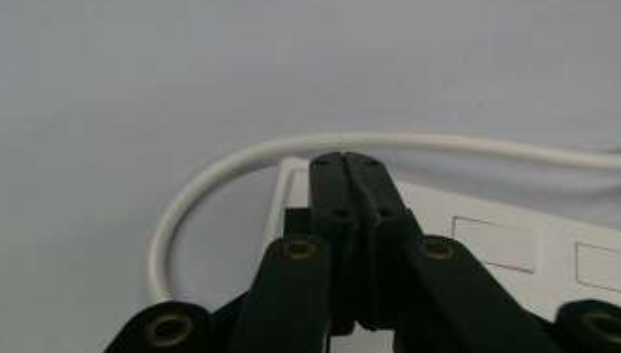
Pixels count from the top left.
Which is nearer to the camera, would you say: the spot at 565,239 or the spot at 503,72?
the spot at 565,239

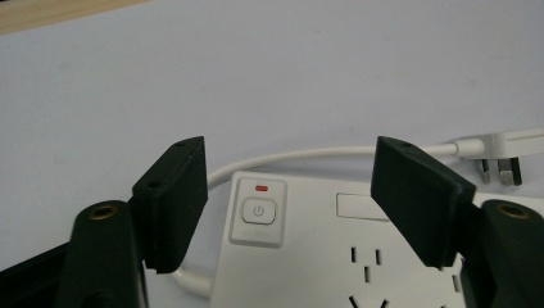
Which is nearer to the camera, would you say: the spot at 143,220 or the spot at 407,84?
the spot at 143,220

